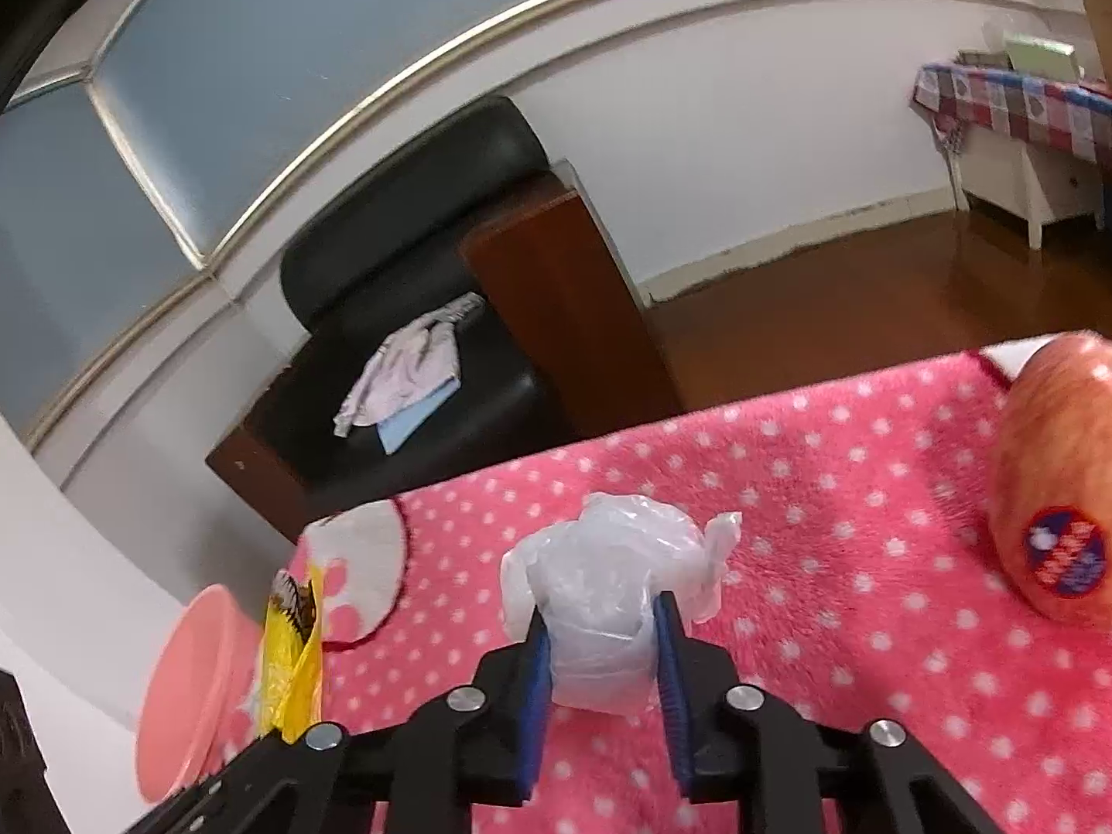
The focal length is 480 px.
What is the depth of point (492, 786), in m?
0.07
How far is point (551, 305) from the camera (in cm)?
63.4
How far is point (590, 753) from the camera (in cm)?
14.3
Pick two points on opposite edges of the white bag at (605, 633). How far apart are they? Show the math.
Physical size ≈ 5.9 cm
Opposite edges: (593, 710), (629, 496)
Apparent size = √((629 − 593)² + (710 − 496)²) = 217 px
